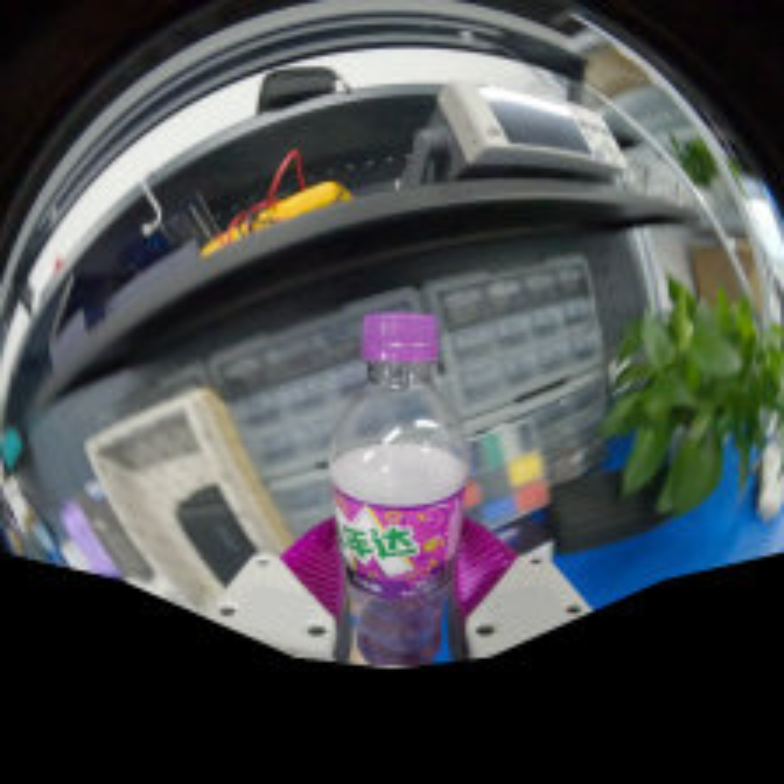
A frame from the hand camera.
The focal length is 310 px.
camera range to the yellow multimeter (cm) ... 23.9
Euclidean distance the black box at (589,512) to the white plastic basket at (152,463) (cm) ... 61.5
